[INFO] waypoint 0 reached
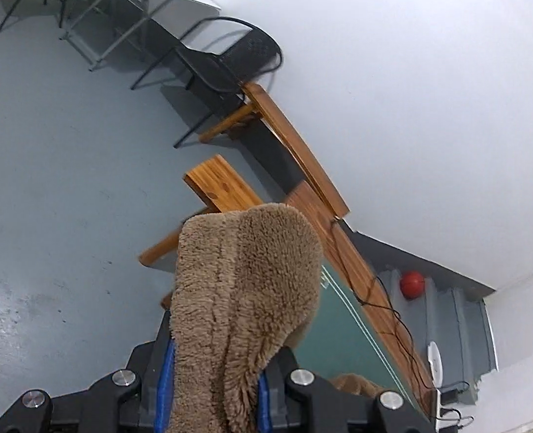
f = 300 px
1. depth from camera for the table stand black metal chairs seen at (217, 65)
Roughly 178.9 cm from the viewpoint.
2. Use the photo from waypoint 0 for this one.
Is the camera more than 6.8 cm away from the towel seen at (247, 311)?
yes
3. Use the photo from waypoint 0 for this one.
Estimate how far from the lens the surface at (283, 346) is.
9.3 cm or so.
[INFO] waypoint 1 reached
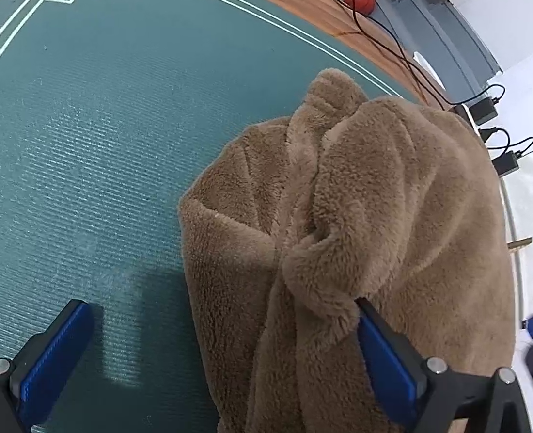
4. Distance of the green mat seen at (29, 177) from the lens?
Depth: 10.5 cm.
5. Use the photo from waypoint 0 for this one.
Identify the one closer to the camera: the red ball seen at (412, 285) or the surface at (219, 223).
Going with the surface at (219, 223).
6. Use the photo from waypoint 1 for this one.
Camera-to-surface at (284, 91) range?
21.7 cm from the camera.
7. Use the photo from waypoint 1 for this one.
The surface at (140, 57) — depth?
It's about 15.7 cm away.
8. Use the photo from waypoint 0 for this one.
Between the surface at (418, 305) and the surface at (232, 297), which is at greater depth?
The surface at (418, 305), I'd say.
